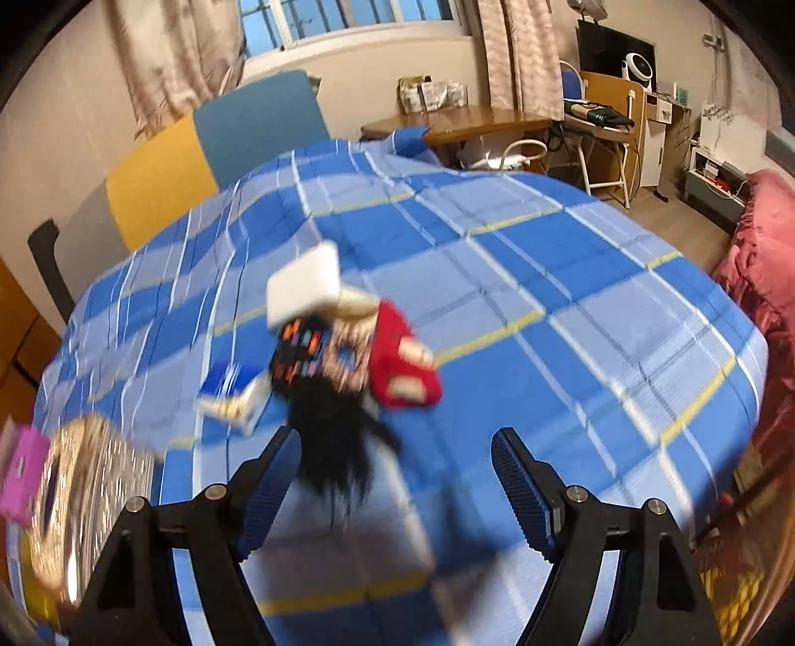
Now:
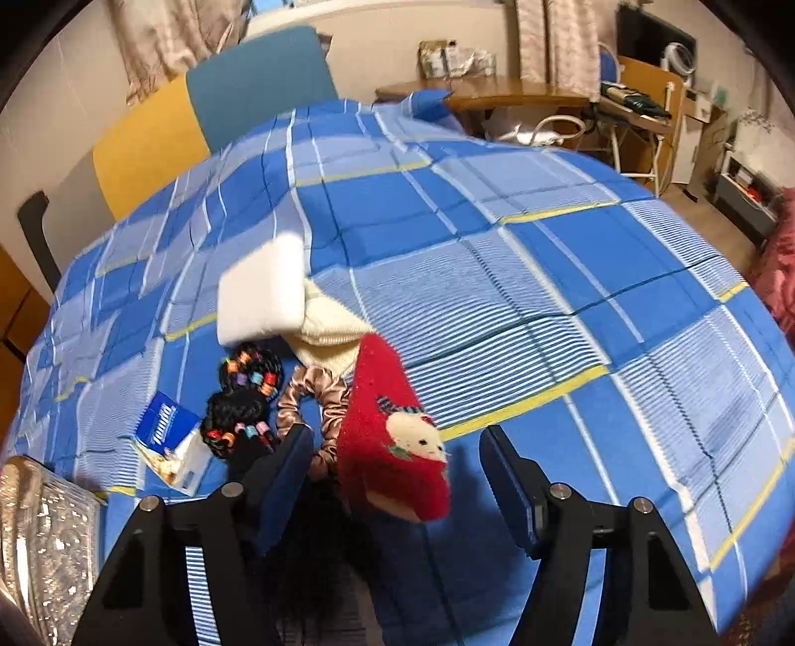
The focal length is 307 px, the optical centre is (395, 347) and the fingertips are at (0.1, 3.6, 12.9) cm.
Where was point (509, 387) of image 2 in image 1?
[475, 329]
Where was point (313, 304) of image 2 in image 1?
[342, 292]
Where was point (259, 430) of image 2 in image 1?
[311, 370]
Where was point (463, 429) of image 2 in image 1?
[447, 355]
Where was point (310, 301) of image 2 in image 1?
[340, 291]
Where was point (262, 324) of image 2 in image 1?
[307, 307]
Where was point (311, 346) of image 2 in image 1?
[343, 317]
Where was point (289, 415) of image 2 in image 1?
[331, 361]
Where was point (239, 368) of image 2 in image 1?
[292, 334]
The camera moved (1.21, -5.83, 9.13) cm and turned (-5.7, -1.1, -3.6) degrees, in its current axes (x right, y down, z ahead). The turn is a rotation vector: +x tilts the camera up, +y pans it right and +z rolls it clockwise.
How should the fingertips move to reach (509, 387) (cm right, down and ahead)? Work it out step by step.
Match in image 1: (475, 329)
Lens distortion: small
Corrected for the turn = (475, 329) rotated by (5.7, 1.1, 3.6) degrees = (484, 303)
Disparity in y = 303 - 387 = -84 px
Pixels from centre = 303 - 347 = -44 px
Depth = (focal length × move down - pixels from centre × move ahead) / disparity = (307 × (-5.83) - (-44) × 9.13) / (-84) = (-1789.81 - (-401.72)) / (-84) = -1388.09 / (-84) = 16.5 cm
Right of the camera ≈ 6.5 cm
Down from the camera ≈ 2.3 cm
Offset = (right, down, depth) - fingertips = (6.5, 2.3, 16.5) - (0.1, 3.6, 12.9) = (6.4, -1.3, 3.6) cm
Would closing now pinch that exact spot? no
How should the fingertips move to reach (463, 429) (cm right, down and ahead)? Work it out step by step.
Match in image 1: (447, 355)
Lens distortion: small
Corrected for the turn = (447, 355) rotated by (5.7, 1.1, 3.6) degrees = (454, 328)
Disparity in y = 328 - 429 = -101 px
Pixels from centre = 328 - 347 = -19 px
Depth = (focal length × move down - pixels from centre × move ahead) / disparity = (307 × (-5.83) - (-19) × 9.13) / (-101) = (-1789.81 - (-173.47)) / (-101) = -1616.34 / (-101) = 16.0 cm
Right of the camera ≈ 3.7 cm
Down from the camera ≈ 4.4 cm
Offset = (right, down, depth) - fingertips = (3.7, 4.4, 16.0) - (0.1, 3.6, 12.9) = (3.6, 0.8, 3.1) cm
Would closing now pinch that exact spot? no
